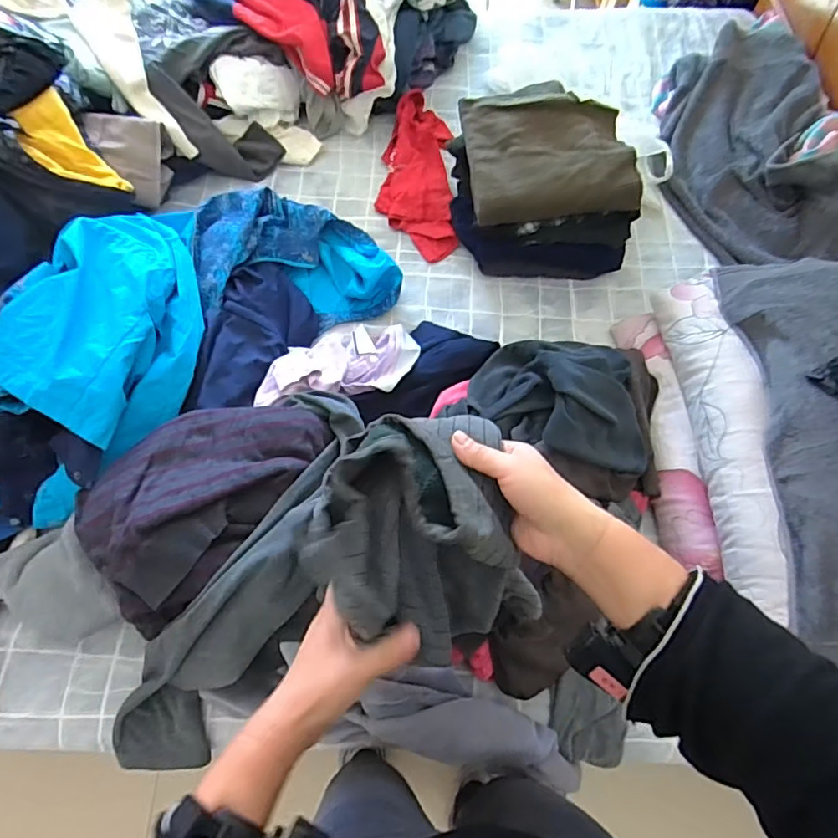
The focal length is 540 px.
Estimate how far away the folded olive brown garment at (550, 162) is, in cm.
104.1
